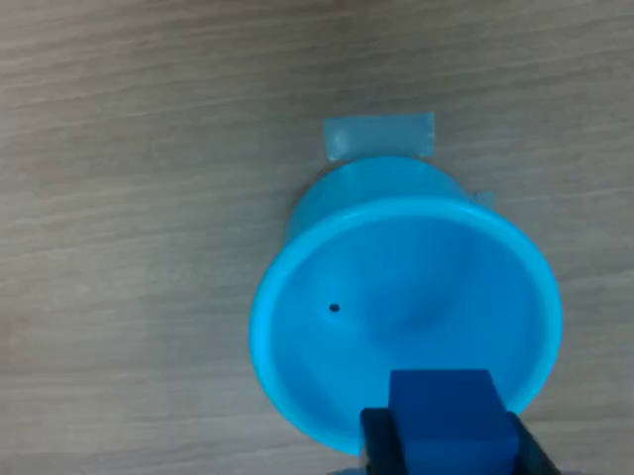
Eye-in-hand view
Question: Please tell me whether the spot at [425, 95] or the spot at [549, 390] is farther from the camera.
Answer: The spot at [549, 390].

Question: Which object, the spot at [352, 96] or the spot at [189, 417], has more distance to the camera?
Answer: The spot at [189, 417].

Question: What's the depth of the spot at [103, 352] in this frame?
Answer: 28.6cm.

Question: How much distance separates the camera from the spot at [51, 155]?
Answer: 24.7cm.

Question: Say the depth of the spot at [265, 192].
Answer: 25.4cm.

